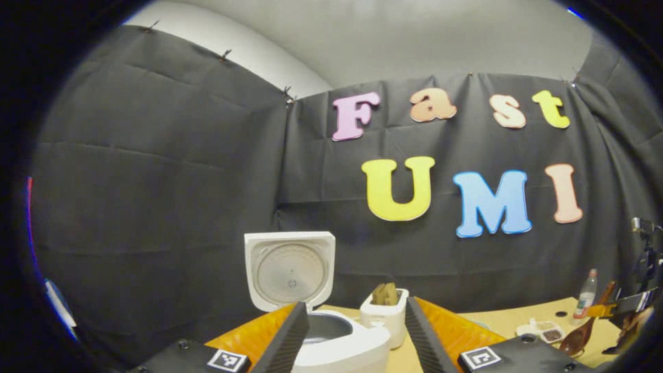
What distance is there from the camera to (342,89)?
1.387 m

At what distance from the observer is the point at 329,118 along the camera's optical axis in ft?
4.422

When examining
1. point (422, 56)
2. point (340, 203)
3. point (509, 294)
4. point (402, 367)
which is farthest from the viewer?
point (422, 56)

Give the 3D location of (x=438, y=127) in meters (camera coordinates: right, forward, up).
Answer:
(0.532, 0.988, 0.351)

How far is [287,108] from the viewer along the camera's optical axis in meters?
1.579

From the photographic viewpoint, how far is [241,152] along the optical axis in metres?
1.149

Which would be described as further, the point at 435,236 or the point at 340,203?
the point at 340,203

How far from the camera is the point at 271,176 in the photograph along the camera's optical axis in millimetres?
1321

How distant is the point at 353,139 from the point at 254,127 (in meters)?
0.614

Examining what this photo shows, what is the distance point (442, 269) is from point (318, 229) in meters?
0.660

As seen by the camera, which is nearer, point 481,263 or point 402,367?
point 402,367

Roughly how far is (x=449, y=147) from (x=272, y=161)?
1017 mm

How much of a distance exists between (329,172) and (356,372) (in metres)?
1.067

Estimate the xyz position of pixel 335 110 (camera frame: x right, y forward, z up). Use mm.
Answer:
(15, 1345, 557)

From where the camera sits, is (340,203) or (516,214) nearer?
(516,214)

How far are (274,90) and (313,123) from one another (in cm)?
47.0

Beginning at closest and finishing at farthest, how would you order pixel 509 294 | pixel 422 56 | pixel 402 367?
1. pixel 402 367
2. pixel 509 294
3. pixel 422 56

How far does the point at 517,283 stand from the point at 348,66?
3.304 meters

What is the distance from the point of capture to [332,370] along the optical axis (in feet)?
0.828

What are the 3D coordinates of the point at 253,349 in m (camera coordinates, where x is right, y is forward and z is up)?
(-0.041, 0.073, -0.086)

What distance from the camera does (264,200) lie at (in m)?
1.241

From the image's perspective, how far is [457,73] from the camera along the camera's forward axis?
1.013m

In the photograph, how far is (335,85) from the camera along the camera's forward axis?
10.549ft
